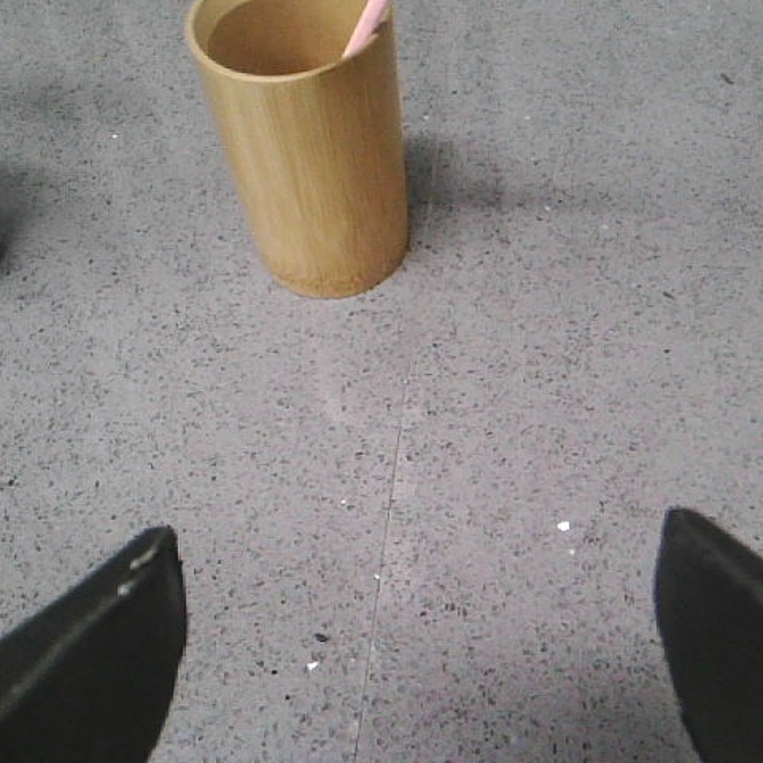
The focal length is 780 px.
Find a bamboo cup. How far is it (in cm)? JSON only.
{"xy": [309, 118], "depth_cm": 29.2}
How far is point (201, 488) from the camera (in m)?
0.34
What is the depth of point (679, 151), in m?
0.44
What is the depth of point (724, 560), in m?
0.10
